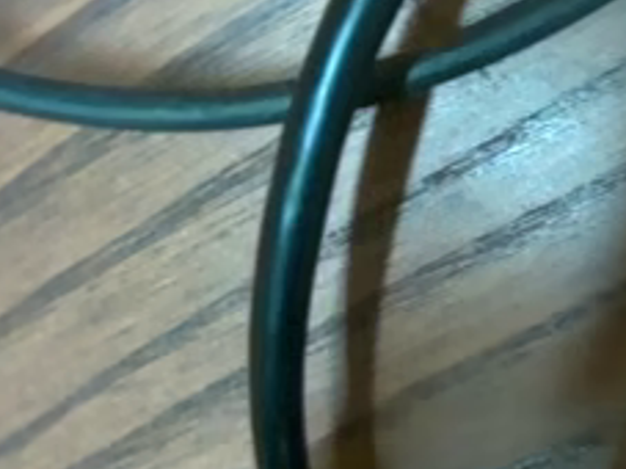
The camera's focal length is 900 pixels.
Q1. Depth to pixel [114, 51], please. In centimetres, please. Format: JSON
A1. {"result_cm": 9.8}

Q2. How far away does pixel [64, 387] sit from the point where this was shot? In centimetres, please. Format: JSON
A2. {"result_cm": 11.2}

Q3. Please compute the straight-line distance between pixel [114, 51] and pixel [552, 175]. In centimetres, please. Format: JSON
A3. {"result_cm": 4.7}

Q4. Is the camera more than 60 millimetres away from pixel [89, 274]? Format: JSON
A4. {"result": true}

